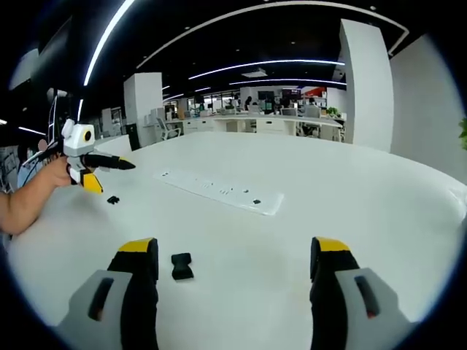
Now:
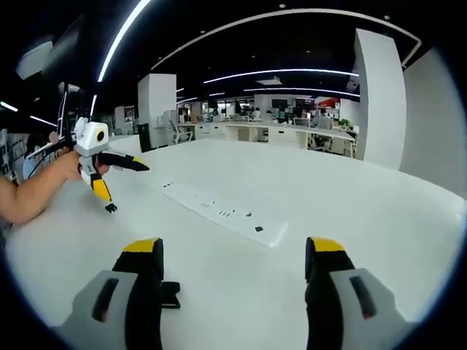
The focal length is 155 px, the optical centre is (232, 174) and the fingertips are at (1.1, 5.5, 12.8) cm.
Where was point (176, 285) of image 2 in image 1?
[188, 256]
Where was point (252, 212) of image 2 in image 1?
[249, 189]
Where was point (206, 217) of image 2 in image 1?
[206, 196]
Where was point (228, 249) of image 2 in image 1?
[231, 219]
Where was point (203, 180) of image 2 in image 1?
[200, 167]
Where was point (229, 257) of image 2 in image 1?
[233, 226]
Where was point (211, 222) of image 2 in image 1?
[211, 200]
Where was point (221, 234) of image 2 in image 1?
[223, 208]
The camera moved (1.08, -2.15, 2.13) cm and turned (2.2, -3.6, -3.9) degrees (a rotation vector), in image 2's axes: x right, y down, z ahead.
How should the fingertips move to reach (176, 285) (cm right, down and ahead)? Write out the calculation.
In image 1: (188, 256)
Lens distortion: too large to triangulate
Depth by eye ≈ 10.9 cm
Right of the camera ≈ -5.1 cm
Down from the camera ≈ 10.2 cm
From the fingertips = (right, down, depth) - fingertips = (-5.1, 10.2, 10.9) - (1.1, 5.5, 12.8) = (-6.2, 4.7, -1.9) cm
If I closed now, would that point be between the fingertips? no
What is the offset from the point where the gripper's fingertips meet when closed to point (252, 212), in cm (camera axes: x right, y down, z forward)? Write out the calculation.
In image 1: (249, 189)
Lens distortion: too large to triangulate
Depth by eye ≈ 23.1 cm
Right of the camera ≈ 3.1 cm
Down from the camera ≈ 5.8 cm
From the fingertips = (right, down, depth) - fingertips = (3.1, 5.8, 23.1) - (1.1, 5.5, 12.8) = (2.0, 0.3, 10.3) cm
If I closed now, would that point be between the fingertips? no
